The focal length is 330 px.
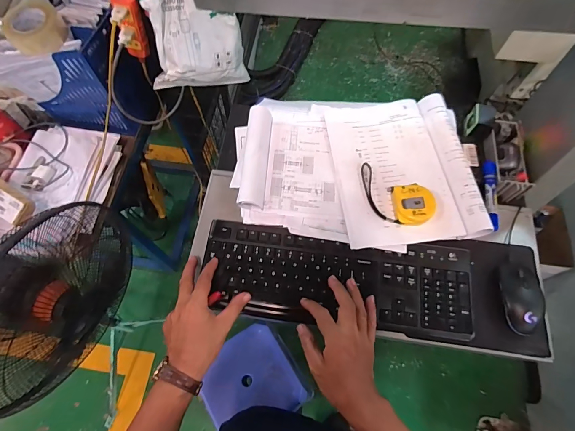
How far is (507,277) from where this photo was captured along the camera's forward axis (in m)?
0.54

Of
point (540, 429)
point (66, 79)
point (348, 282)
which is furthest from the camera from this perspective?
point (540, 429)

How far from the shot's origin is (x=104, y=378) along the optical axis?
1.52 m

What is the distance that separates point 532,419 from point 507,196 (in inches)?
51.73

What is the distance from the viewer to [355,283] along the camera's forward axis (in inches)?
21.12

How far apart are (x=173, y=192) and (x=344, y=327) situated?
5.604ft

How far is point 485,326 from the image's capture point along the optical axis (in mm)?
553

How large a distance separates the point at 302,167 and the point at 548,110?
0.46 meters

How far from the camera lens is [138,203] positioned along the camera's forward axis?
5.031ft

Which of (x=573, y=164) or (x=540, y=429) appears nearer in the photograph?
(x=573, y=164)

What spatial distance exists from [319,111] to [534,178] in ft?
1.41

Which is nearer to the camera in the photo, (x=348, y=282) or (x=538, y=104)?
(x=348, y=282)

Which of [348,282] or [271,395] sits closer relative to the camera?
[348,282]

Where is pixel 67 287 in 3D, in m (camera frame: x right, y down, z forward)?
(-0.465, 0.153, 0.678)

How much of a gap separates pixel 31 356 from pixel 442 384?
1525 millimetres

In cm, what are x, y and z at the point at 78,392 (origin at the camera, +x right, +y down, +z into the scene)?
(-95.4, 80.7, 146.6)

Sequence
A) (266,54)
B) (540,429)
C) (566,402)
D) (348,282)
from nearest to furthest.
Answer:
(348,282), (566,402), (540,429), (266,54)

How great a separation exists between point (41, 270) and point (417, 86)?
2446 mm

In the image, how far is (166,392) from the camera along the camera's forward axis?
1.418 ft

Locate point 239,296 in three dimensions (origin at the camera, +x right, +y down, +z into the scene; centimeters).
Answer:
(-7.6, 12.8, 51.8)

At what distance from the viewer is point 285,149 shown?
0.65 m

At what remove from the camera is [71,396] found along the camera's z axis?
1.46 m

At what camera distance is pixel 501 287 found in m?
0.54
